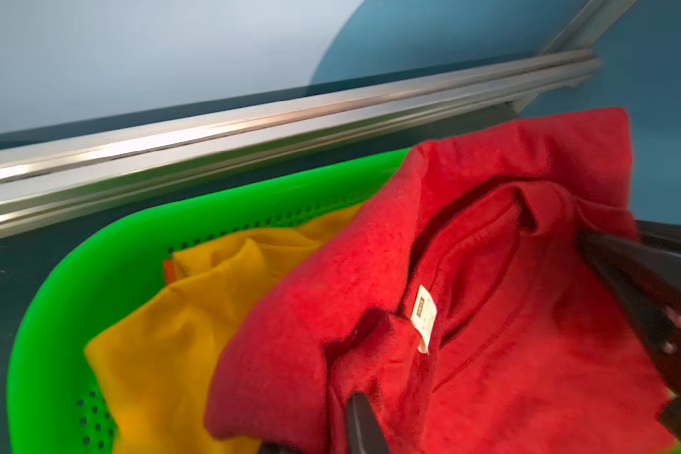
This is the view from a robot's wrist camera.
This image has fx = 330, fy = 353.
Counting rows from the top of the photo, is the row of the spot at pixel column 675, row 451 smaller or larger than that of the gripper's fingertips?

The row number is larger for the spot at pixel column 675, row 451.

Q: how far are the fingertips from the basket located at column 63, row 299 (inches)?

About 5.0 inches straight-line.

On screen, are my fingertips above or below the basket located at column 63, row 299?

The fingertips appear below the basket located at column 63, row 299 in the image.

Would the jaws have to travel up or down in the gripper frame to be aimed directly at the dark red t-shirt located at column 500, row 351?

Move the gripper down.

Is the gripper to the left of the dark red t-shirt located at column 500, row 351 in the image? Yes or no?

Yes

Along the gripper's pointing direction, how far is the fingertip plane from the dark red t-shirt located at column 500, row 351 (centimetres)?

6.5 centimetres or so.

